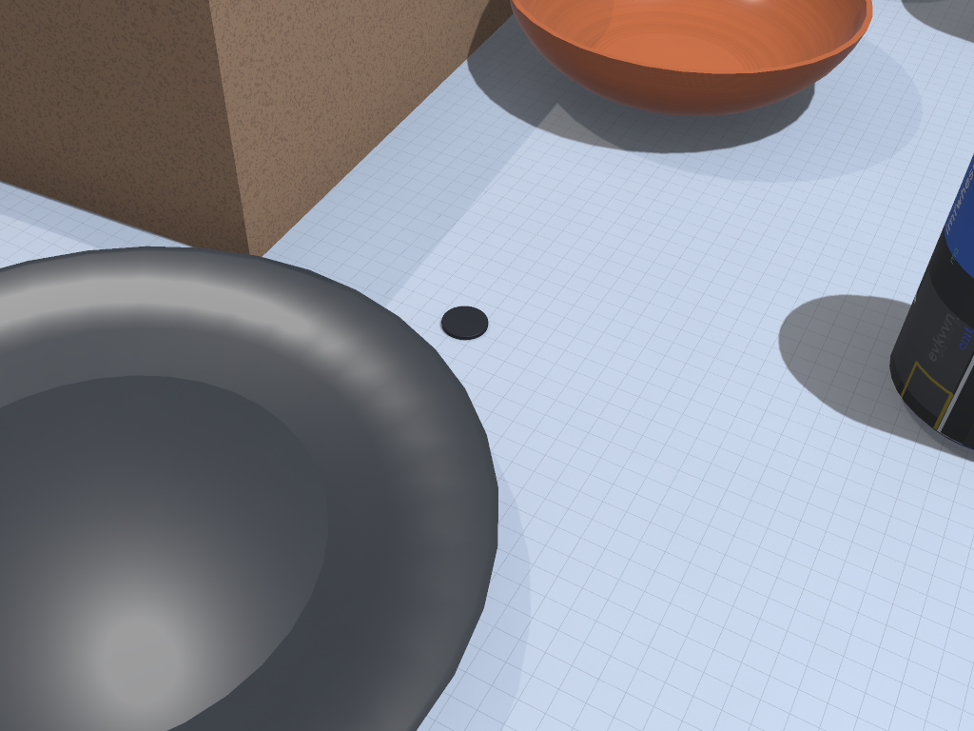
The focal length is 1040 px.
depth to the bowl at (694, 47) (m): 0.582
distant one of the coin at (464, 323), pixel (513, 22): pixel (513, 22)
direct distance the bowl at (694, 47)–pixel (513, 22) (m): 0.106
